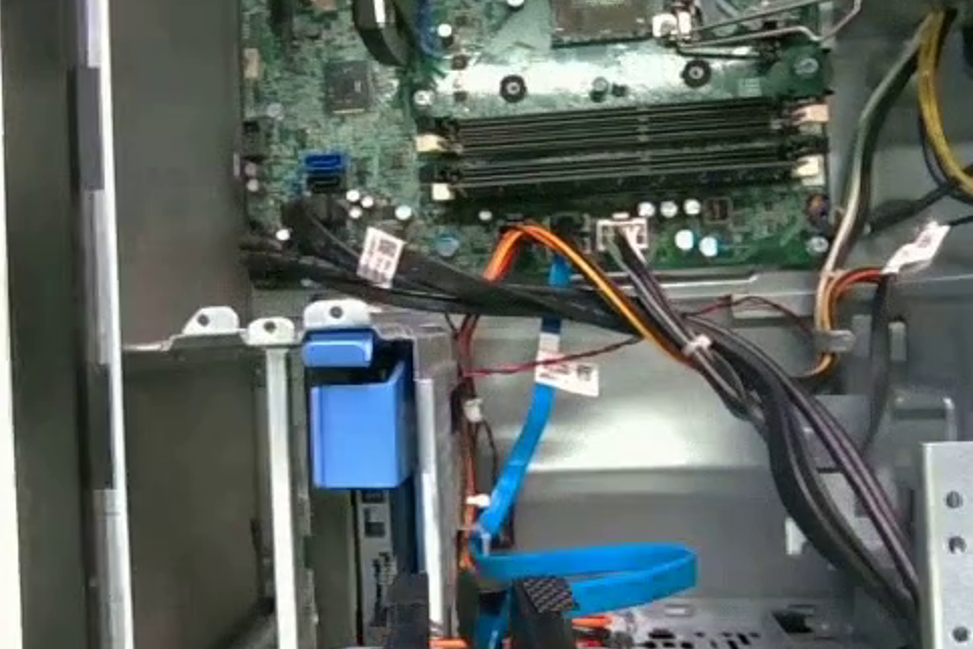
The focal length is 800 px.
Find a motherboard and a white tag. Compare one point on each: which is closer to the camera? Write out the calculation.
Motherboard: pixel (563, 23), depth ≈ 33.6 cm
White tag: pixel (379, 256), depth ≈ 27.6 cm
Compare the depths: 27.6 < 33.6
Answer: white tag
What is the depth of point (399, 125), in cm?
34.8
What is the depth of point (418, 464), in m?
0.21
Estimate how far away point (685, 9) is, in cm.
32.5
